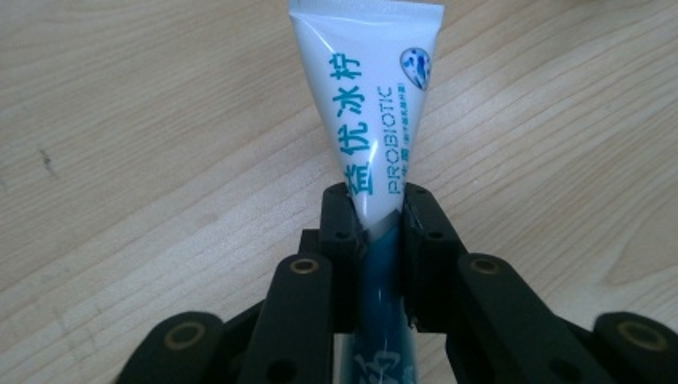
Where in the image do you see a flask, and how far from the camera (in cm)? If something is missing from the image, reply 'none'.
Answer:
none
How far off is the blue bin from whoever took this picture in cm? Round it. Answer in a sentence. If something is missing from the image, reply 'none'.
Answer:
none
State how much farther from the camera the spot at [298, 237] is than the spot at [522, 288]. Use cm. Round it. Answer in a sentence.
Answer:
Depth difference is 8 centimeters.
If I'm looking through this camera, how far away is the spot at [152, 276] in cm? Round it. Answer in a sentence.
Answer:
The depth is 15 centimeters.
what depth is the white toothpaste tube at
Use cm. Round it. Answer in a sentence. If something is missing from the image, reply 'none'.
Answer:
I'd say 9 centimeters.
